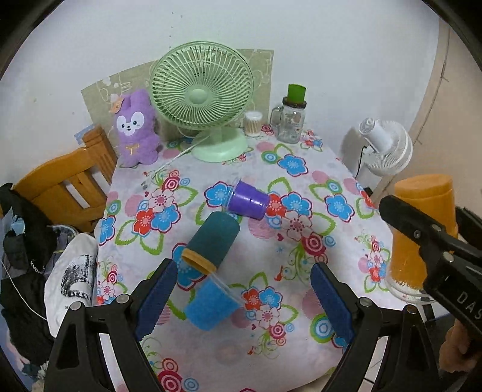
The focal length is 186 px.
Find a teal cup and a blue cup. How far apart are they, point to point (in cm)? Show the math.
Teal cup: at (211, 238), depth ≈ 30.8 cm
Blue cup: at (211, 307), depth ≈ 23.5 cm
Difference in the image plane ≈ 9.1 cm
Depth difference = 30.8 − 23.5 = 7.3 cm
Straight-line distance = √(difference in the image plane² + depth difference²) = √(9.1² + 7.3²) = 11.7 cm
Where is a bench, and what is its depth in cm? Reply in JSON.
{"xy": [301, 169], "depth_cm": 48.6}
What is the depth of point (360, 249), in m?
0.34
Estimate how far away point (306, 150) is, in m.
0.54
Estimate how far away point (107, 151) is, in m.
0.46
